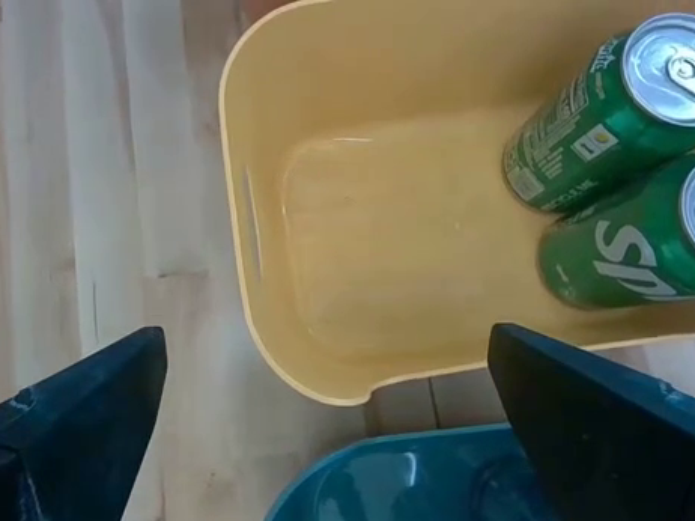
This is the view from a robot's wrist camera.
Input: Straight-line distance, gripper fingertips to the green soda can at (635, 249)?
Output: 18.8 centimeters.
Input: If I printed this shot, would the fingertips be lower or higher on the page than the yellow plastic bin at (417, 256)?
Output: Lower.
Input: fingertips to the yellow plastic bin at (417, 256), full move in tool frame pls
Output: 7.1 centimeters to the right, 5.1 centimeters down, 20.8 centimeters forward.
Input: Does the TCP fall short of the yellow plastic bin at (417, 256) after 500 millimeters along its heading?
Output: Nope.
